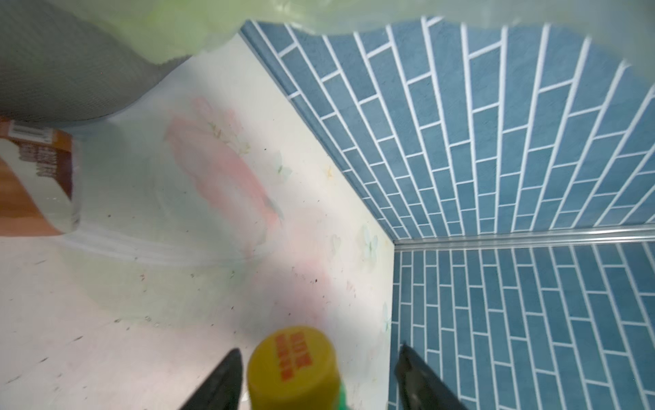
**Estimate the camera's range to the point at 288,125. Give it in millimeters. Use a full sentence.**
The camera sees the point at 288,125 at a depth of 386 millimeters.

**Depth of the point at 471,71 from the viewer? Give it in millimeters. Use a full sentence.**
The point at 471,71 has a depth from the camera of 333 millimeters.

**So how far away from us is the point at 148,118 in this picture? Give it in millimeters. Use a full sentence.**
The z-distance from the camera to the point at 148,118 is 216 millimeters.

**Along the viewing direction, how far away is the point at 184,375? Give it in millimeters. Use a full sentence.**
The picture puts the point at 184,375 at a depth of 220 millimeters.

**Determine whether the point at 304,216 is positioned farther from the camera than the point at 470,193.**
no

**what is distance of the point at 288,127 to the camera
Give it in millimeters. Use a full sentence.**
The point at 288,127 appears at a camera distance of 386 millimeters.

